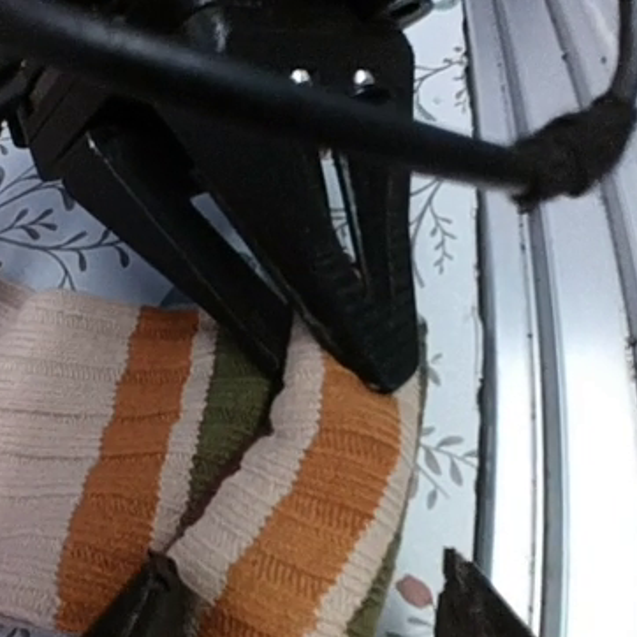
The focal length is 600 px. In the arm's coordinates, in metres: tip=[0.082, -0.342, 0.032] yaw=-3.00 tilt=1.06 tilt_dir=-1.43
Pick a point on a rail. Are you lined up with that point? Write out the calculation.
Rail: at (627, 398)
Going straight down, the gripper lands at: (306, 587)
Gap right in the picture ≈ 0.084 m
Gap up in the picture ≈ 0.045 m
Picture right, in the arm's axes = (cos(yaw), sin(yaw)) = (cos(-3.00), sin(-3.00)) = (-0.990, -0.141)
Picture up, in the arm's axes = (-sin(yaw), cos(yaw)) = (0.141, -0.990)
Move = gap right · picture right + gap up · picture up = 0.084 · (-0.990, -0.141) + 0.045 · (0.141, -0.990) = (-0.077, -0.056) m
Target = tip + move = (0.082, -0.342) + (-0.077, -0.056) = (0.005, -0.398) m
Distance to move = √((-0.077)² + (-0.056)²) = 0.095 m
Lined up (within 0.02 m)? 0.095 ≥ 0.02, so no
